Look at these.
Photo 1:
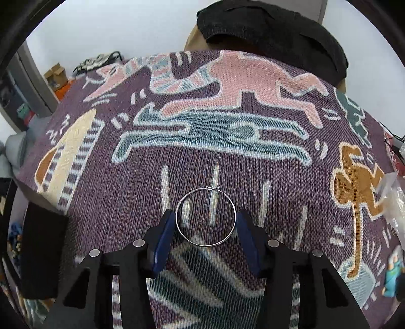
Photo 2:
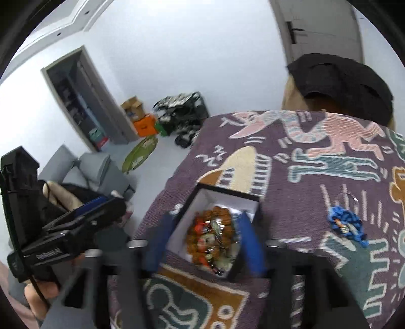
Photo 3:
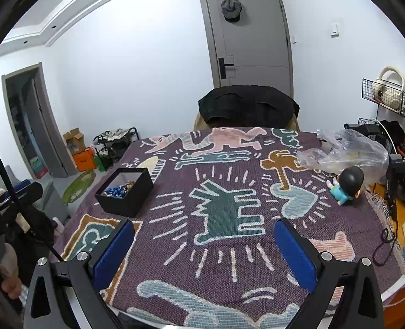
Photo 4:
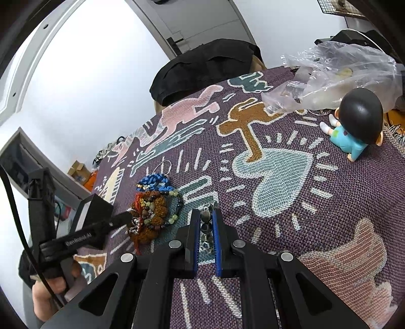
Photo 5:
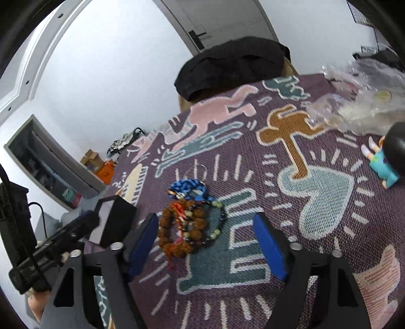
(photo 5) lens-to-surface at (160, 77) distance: 138.5cm
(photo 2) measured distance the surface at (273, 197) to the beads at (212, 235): 12.2cm
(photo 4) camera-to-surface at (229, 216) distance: 18.0cm
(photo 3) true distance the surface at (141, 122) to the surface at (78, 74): 125.6cm
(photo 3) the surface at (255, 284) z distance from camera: 18.6cm
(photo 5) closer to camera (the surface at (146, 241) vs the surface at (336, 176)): the surface at (146, 241)
